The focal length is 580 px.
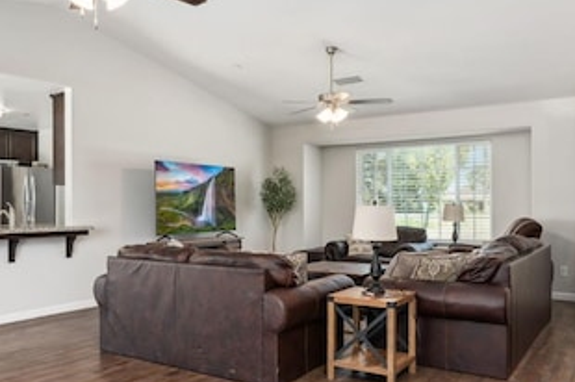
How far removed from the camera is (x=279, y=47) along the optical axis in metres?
6.54

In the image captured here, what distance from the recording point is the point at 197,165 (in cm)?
767

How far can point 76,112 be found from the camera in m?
6.41

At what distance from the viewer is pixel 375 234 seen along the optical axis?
3.79 metres

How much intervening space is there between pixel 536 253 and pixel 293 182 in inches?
191

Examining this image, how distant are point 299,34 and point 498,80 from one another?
2467 millimetres

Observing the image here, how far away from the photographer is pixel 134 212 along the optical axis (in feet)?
23.2

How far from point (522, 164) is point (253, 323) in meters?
5.67

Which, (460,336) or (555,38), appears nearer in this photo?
(460,336)

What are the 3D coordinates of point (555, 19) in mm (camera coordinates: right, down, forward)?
(2405, -1539, 5341)

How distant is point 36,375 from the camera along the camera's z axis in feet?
12.8

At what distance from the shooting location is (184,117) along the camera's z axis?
7.87 metres

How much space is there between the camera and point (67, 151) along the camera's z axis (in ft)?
20.8

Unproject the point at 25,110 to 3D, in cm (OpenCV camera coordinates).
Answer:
(-347, -106, 753)

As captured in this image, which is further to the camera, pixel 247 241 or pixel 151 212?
pixel 247 241

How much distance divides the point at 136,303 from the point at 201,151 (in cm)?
410

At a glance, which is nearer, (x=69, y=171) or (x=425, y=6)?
(x=425, y=6)

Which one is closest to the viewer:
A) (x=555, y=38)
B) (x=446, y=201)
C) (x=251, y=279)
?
(x=251, y=279)

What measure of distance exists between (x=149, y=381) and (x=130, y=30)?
14.4 ft

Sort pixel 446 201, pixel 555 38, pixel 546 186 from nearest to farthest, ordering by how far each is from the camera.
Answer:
pixel 555 38 < pixel 546 186 < pixel 446 201

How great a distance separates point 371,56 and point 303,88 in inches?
57.1

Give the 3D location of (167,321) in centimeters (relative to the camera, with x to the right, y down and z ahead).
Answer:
(-87, 95, 410)

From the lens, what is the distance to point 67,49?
6302 millimetres
